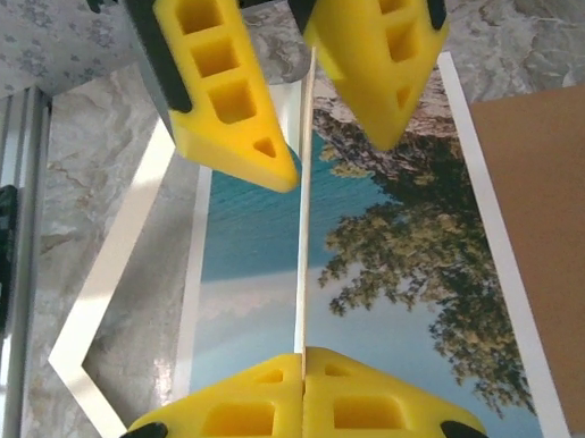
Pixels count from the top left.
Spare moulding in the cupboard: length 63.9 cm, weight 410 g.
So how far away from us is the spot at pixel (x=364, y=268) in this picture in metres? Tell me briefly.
Looks like 0.393m.
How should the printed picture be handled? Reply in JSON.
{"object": "printed picture", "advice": "Hold it by the edges and avoid bending or scratching the surface."}
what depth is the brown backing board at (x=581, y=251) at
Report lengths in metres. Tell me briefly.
Looks like 0.351m.
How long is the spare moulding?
The spare moulding is 63.9 cm long.
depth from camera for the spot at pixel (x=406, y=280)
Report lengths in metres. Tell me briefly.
Roughly 0.377m from the viewpoint.
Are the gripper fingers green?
No, they're yellow.
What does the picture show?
Yellow gripper fingers and a thin pale strip are seen above a printed seaside scene with a tree, lying on a grey marbled surface beside a brown board.
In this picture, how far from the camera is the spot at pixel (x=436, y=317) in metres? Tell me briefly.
Roughly 0.356m from the viewpoint.
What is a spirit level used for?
A spirit level is used to check whether a surface is perfectly horizontal or vertical.
